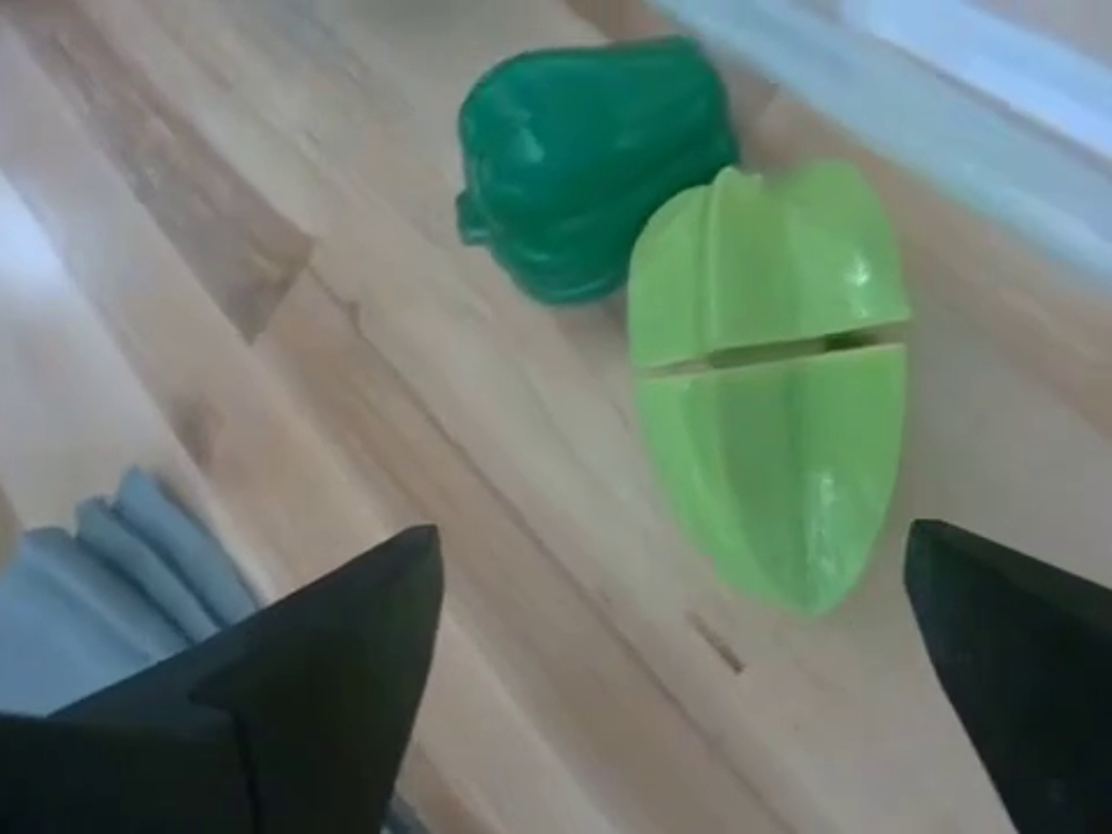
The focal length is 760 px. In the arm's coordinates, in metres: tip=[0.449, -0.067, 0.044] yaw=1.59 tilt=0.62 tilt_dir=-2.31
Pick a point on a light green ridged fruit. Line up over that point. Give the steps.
Light green ridged fruit: pixel (774, 406)
Where the gripper would land: (721, 535)
Offset right in the image ≈ 0.009 m
Offset up in the image ≈ 0.022 m
Image right, in the arm's axes = (cos(yaw), sin(yaw)) = (cos(1.59), sin(1.59)) = (-0.019, 1.000)
Image up, in the arm's axes = (-sin(yaw), cos(yaw)) = (-1.000, -0.019)
Move = offset right × image right + offset up × image up = 0.009 × (-0.019, 1.000) + 0.022 × (-1.000, -0.019) = (-0.022, 0.009) m
New position = tip + move = (0.449, -0.067) + (-0.022, 0.009) = (0.427, -0.058) m
Distance to move = √((-0.022)² + 0.009²) = 0.024 m
Lined up to begin with (within 0.02 m)? 0.024 ≥ 0.02, so no
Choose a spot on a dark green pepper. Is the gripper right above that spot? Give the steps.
Dark green pepper: pixel (591, 161)
Where the gripper would land: (721, 535)
Offset right in the image ≈ -0.022 m
Offset up in the image ≈ 0.066 m
Image right, in the arm's axes = (cos(yaw), sin(yaw)) = (cos(1.59), sin(1.59)) = (-0.019, 1.000)
Image up, in the arm's axes = (-sin(yaw), cos(yaw)) = (-1.000, -0.019)
Move = offset right × image right + offset up × image up = -0.022 × (-0.019, 1.000) + 0.066 × (-1.000, -0.019) = (-0.066, -0.023) m
New position = tip + move = (0.449, -0.067) + (-0.066, -0.023) = (0.383, -0.090) m
Distance to move = √((-0.066)² + (-0.023)²) = 0.070 m
Lined up (within 0.02 m)? 0.070 ≥ 0.02, so no
